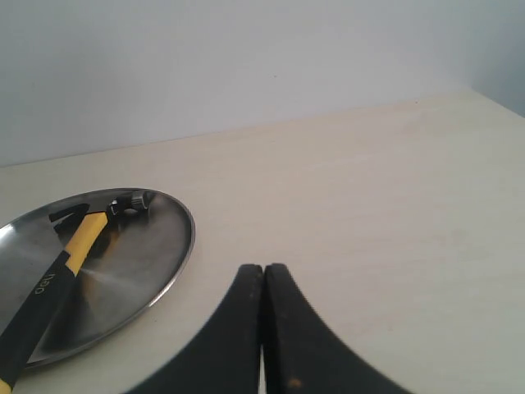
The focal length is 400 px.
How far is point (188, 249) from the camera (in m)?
0.44
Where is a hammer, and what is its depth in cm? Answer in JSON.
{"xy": [20, 336], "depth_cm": 34.6}
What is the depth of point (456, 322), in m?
0.33
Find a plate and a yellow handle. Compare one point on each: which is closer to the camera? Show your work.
Plate: at (137, 258), depth ≈ 46.0 cm
Yellow handle: at (93, 223), depth ≈ 51.1 cm
Depths: 46.0 < 51.1
Closer: plate
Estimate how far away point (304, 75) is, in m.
0.71
